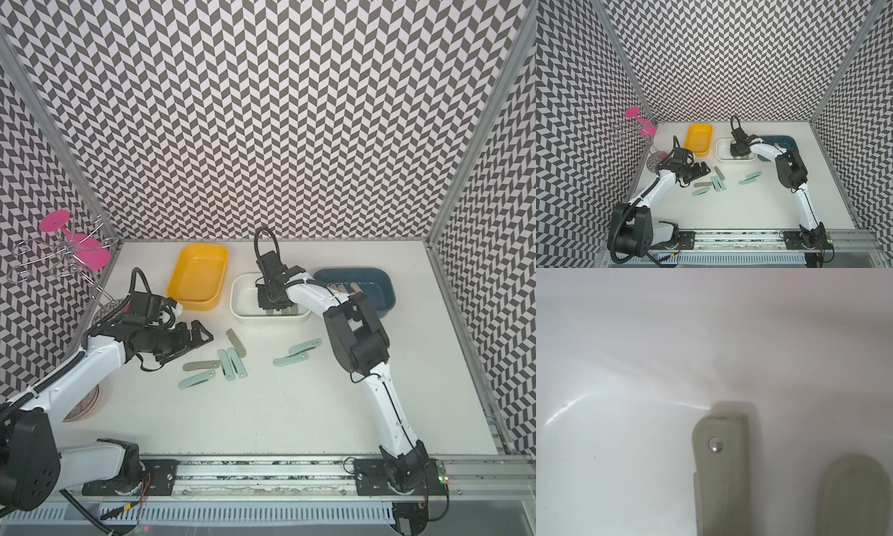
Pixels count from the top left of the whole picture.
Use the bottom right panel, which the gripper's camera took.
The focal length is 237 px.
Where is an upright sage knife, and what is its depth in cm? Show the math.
Pixel: (724, 485)
Edges: (697, 524), (751, 522)
Size in the image = √((751 − 697)² + (524 − 522)²) = 54 px
Real size ≈ 2.1 cm
Distance = focal length × real size ÷ size in the image = 237 × 2.1 ÷ 54 = 9.2 cm
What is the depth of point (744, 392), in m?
0.092
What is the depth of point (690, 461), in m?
0.100
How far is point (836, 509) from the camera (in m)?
0.081
